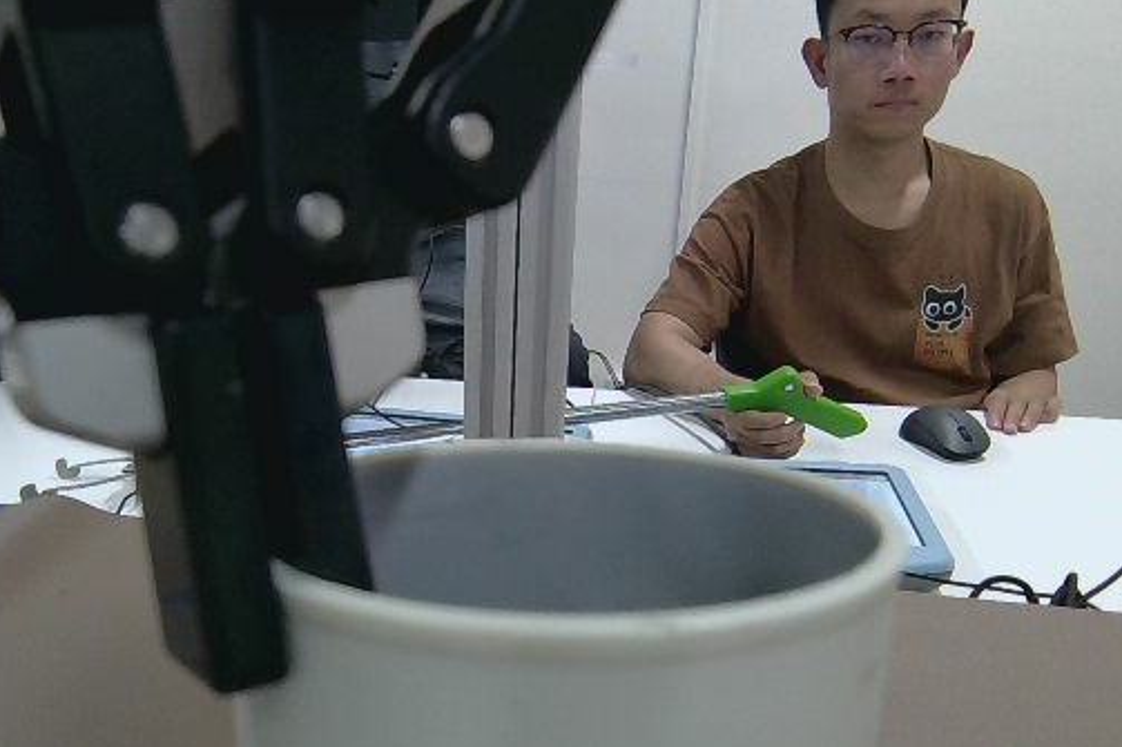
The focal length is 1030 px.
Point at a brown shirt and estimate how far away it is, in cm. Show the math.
Location: (933, 311)
Edge pixels: (670, 274), (1058, 274)
Span in the image = 1058 - 670 = 388 px
Real span ≈ 52.1 cm
Distance from the camera = focal length * real span / span in the image = 1030 * 52.1 / 388 = 138.3 cm
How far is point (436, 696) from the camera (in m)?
0.12
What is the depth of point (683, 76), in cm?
229.7
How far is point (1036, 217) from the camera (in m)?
1.37
